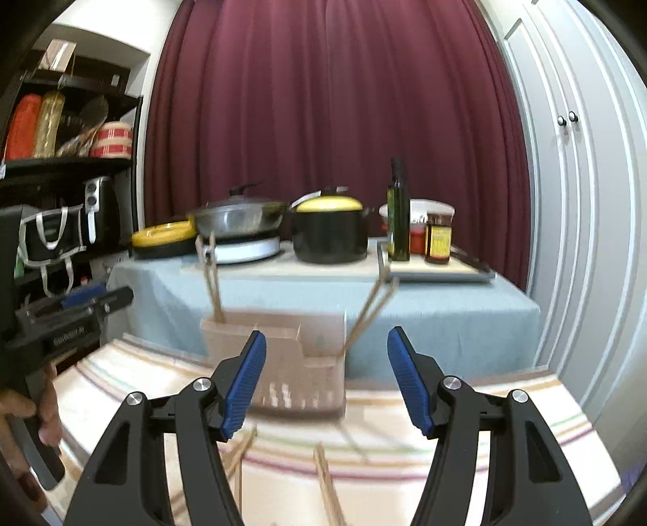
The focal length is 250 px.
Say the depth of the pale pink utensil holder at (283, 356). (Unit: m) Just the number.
0.278
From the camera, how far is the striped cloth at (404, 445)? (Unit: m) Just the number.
0.249
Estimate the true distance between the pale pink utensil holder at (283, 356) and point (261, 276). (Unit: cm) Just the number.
36.6
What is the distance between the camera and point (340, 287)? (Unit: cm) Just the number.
55.6
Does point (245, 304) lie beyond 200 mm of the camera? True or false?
True.
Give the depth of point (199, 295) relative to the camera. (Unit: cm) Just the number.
58.0
